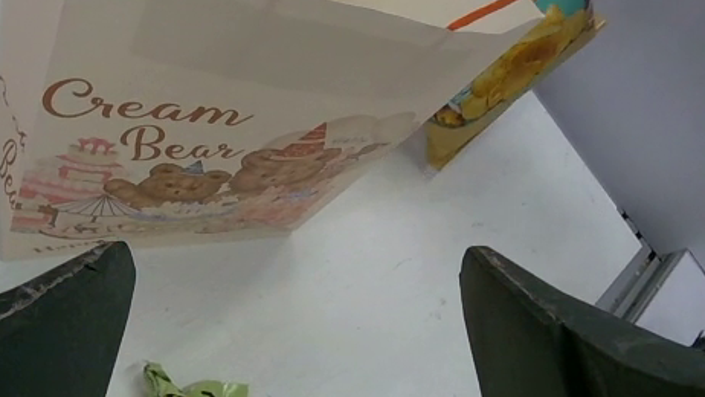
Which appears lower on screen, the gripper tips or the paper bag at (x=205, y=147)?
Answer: The gripper tips are lower in the shot.
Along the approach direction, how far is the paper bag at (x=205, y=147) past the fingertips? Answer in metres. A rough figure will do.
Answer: About 0.11 m, forward only.
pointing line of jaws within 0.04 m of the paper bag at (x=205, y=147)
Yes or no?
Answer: No.
